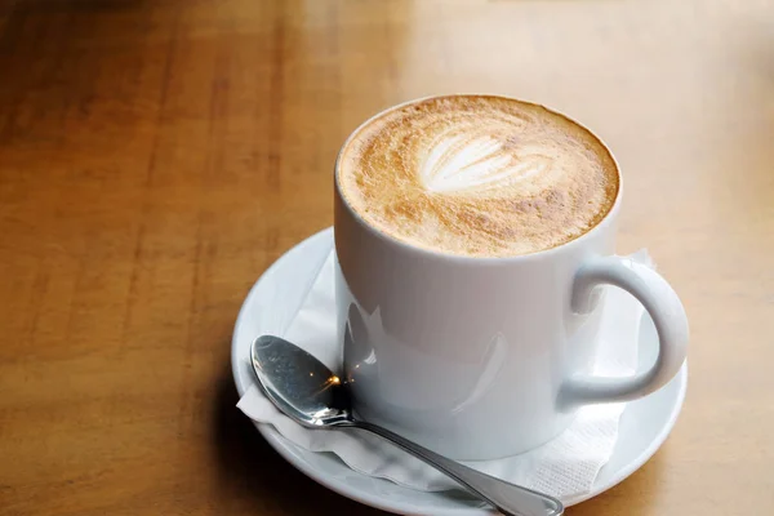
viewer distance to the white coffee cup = 0.39 m.
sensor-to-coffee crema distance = 0.41 m.
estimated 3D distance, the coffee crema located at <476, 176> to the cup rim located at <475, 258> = 0.05 m.
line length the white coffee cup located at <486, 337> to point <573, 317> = 0.03 m.
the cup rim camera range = 0.37 m.
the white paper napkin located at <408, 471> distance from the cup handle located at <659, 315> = 0.09 m.
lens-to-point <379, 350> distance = 0.41 m.
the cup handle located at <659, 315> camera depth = 0.37 m.
